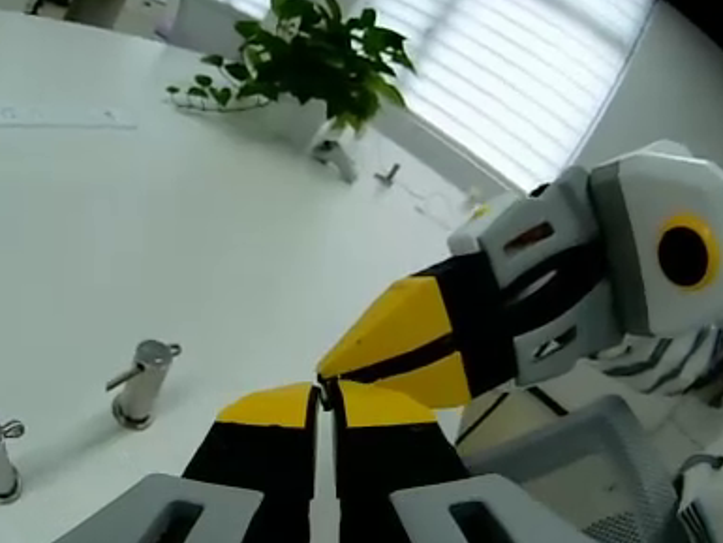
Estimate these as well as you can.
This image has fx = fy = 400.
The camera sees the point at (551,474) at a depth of 27cm.
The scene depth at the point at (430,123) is 227cm.
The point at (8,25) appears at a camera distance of 44cm.
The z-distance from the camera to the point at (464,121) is 221cm.
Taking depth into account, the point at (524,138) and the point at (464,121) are 38cm apart.
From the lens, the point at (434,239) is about 89cm away.
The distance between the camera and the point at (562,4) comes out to 181cm.
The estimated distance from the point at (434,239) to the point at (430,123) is 162cm.
